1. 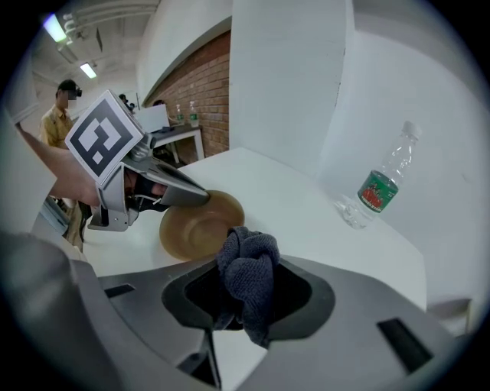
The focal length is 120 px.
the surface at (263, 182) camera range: 31 centimetres
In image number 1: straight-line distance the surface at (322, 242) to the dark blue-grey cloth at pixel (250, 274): 19 centimetres
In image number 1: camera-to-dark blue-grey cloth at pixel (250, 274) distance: 7 centimetres
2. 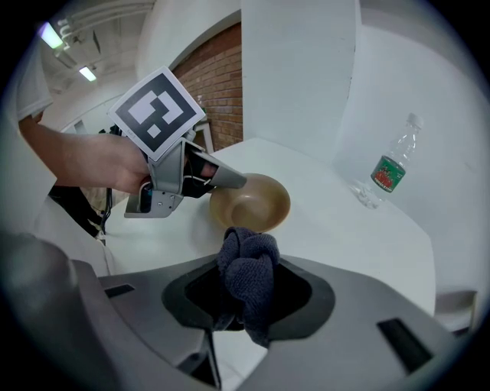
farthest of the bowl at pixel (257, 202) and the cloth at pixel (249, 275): the bowl
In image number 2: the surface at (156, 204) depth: 11 centimetres
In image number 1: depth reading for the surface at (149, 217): 20 centimetres
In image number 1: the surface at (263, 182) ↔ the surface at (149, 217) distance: 29 centimetres
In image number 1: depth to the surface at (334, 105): 21 centimetres
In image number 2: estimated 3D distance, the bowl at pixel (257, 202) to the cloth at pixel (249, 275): 15 centimetres
